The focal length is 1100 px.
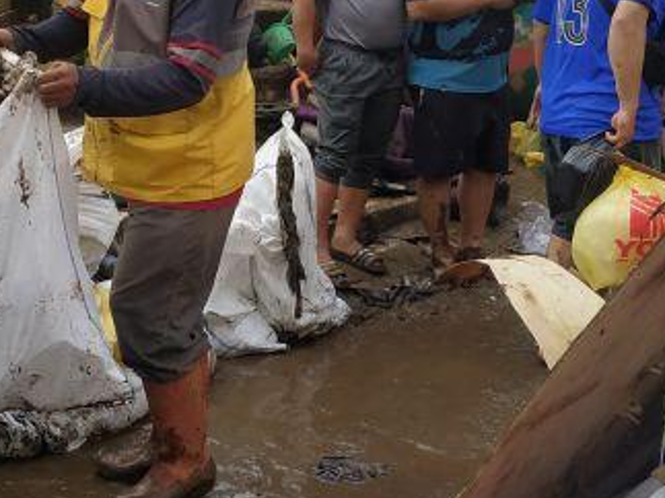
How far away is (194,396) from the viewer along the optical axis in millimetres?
2753

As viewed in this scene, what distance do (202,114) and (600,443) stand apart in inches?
42.7

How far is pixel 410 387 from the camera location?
12.0 ft

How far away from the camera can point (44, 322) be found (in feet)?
8.71

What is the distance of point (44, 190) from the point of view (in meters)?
2.57

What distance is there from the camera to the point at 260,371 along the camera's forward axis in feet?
12.1

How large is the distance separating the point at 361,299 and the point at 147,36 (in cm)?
201

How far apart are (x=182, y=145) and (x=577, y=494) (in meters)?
1.10

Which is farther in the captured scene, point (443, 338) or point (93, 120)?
point (443, 338)

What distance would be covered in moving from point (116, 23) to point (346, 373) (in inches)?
62.6

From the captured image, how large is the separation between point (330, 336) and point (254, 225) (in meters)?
0.51

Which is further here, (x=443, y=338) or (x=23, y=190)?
(x=443, y=338)

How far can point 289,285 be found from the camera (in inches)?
151

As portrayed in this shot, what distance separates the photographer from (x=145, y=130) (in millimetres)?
2530

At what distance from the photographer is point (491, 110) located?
4.39 meters

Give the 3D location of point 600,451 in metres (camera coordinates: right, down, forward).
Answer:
(0.50, 0.38, 2.29)

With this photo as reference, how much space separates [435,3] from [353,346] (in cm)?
129

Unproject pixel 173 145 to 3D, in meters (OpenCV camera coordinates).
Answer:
(-0.37, -0.24, 2.53)

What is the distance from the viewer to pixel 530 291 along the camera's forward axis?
3.01m

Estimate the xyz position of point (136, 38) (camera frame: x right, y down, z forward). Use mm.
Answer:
(-457, -495, 2523)
